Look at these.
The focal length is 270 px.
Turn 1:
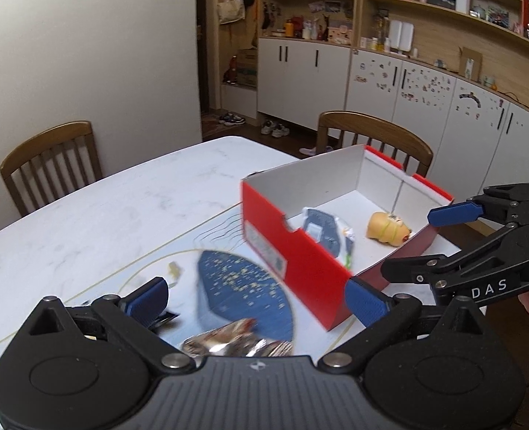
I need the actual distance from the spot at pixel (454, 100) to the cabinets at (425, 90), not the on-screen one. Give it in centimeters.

Around 22 centimeters, point to point.

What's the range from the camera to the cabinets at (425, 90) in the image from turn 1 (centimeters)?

It's roughly 150 centimeters from the lens.

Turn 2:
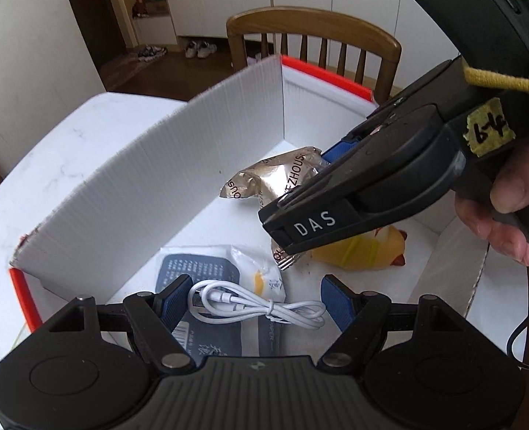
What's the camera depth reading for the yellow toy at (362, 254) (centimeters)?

19 centimeters.

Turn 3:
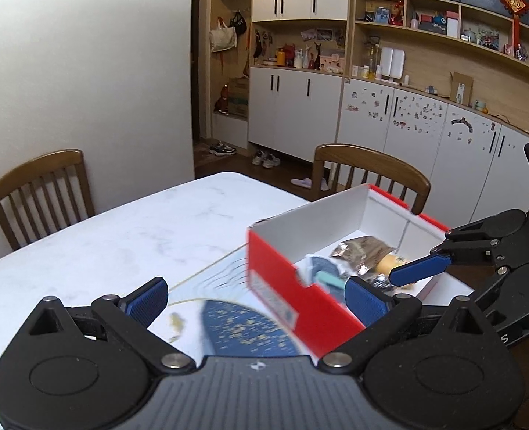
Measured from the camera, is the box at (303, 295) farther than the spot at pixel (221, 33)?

no

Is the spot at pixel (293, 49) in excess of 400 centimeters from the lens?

no

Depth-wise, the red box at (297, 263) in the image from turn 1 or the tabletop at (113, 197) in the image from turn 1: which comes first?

The red box, I think.

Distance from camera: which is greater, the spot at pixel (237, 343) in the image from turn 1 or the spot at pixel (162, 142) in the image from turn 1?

The spot at pixel (162, 142) in the image from turn 1, I'd say.

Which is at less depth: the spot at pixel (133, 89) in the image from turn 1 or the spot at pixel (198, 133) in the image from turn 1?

The nearer one is the spot at pixel (133, 89) in the image from turn 1.

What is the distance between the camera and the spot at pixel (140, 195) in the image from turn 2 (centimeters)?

Somewhere near 19 centimeters.

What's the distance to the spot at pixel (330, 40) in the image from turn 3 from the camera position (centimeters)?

I'd say 209 centimeters.

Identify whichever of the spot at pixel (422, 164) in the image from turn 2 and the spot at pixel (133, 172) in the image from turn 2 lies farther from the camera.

It would be the spot at pixel (133, 172) in the image from turn 2.

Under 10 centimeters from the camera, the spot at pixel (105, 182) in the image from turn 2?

no

